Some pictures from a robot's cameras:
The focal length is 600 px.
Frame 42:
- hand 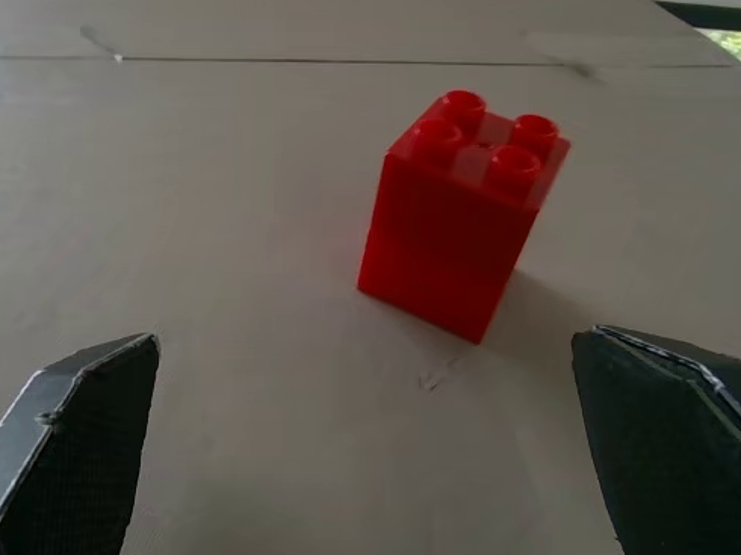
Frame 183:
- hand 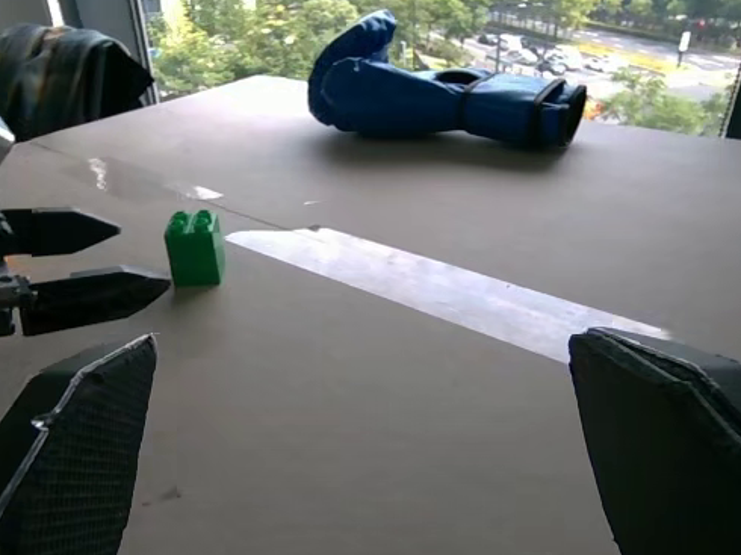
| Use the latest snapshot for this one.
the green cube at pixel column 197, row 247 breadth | 1.4 inches |
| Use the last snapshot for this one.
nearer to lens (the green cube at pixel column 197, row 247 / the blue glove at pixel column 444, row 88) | the green cube |
